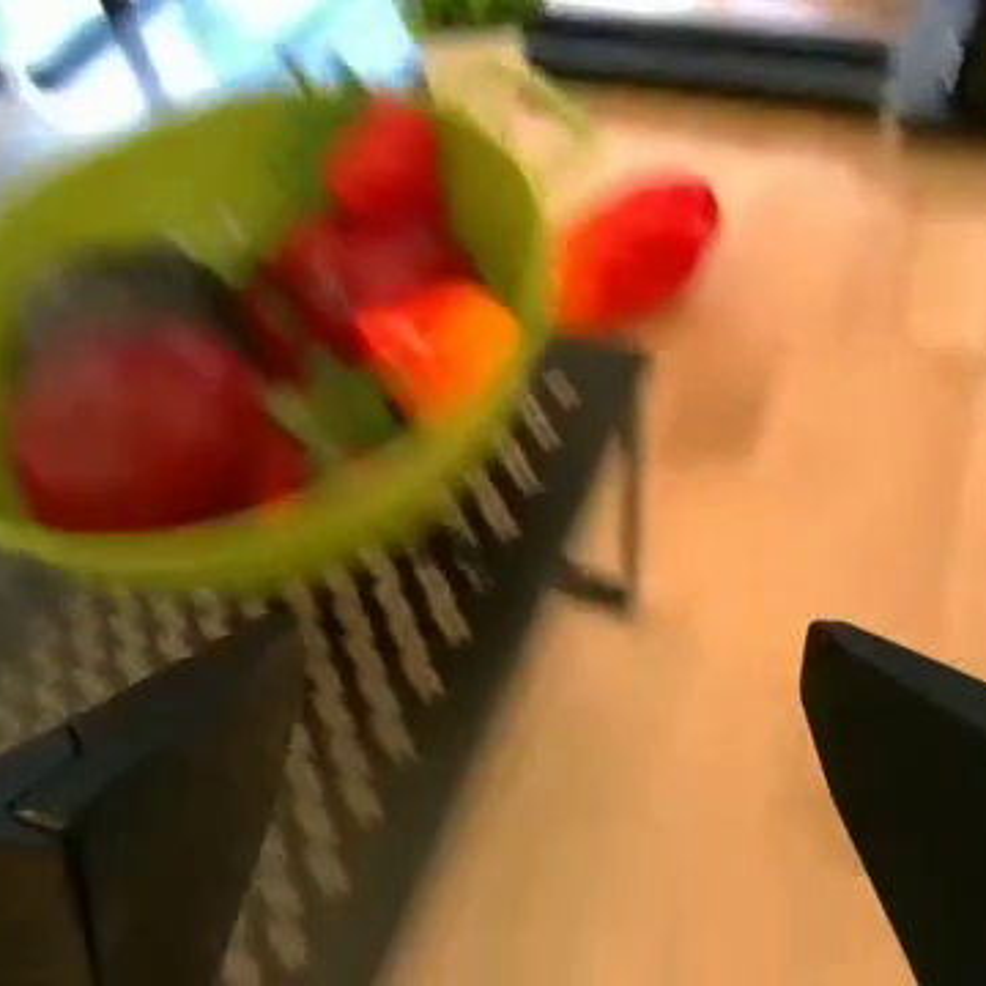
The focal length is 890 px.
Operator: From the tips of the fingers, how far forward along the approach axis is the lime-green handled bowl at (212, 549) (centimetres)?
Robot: 5.0 cm
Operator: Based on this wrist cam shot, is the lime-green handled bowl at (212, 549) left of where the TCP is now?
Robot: yes
